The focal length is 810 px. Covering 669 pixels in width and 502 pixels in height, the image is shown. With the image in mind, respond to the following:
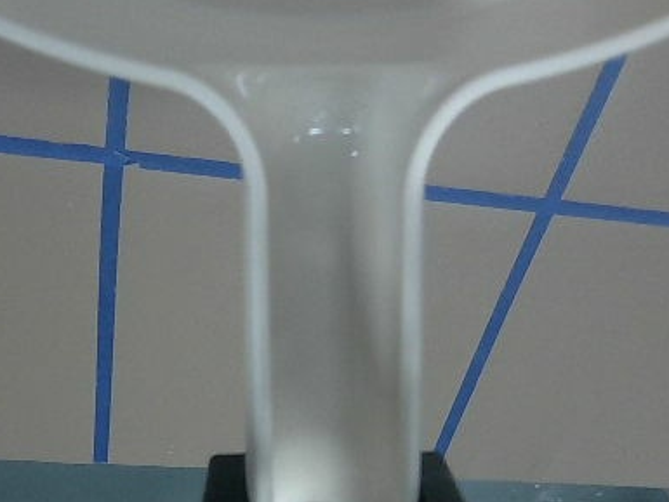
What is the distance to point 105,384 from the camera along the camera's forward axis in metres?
0.494

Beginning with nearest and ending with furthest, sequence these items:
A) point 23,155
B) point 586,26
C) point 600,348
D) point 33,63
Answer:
point 586,26 < point 33,63 < point 23,155 < point 600,348

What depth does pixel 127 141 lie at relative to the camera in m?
0.401

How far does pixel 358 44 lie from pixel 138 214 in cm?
27.2

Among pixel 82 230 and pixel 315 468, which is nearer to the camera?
pixel 315 468

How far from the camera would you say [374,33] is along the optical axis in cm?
19.1

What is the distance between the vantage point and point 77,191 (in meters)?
0.413

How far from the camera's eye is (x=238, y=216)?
437mm

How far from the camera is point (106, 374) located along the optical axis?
1.607 ft

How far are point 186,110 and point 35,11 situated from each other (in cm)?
23.1

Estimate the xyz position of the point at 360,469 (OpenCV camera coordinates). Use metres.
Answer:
(0.005, 0.040, 0.148)

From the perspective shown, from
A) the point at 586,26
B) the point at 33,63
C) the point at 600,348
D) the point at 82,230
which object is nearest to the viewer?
the point at 586,26

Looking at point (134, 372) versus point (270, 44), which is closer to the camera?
point (270, 44)

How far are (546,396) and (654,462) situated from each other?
129mm

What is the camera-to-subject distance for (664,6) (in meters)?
0.165

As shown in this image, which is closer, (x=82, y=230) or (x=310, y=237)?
(x=310, y=237)

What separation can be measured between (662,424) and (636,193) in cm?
21.2

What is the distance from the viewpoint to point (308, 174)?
150mm

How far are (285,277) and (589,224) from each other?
1.191 ft

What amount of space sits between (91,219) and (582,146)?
0.865 feet

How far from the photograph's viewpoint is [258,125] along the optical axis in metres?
0.149

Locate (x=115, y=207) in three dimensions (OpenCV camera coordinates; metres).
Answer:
(-0.115, -0.023, 0.422)

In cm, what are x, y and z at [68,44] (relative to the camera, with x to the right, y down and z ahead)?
(-5.0, -3.9, 15.1)
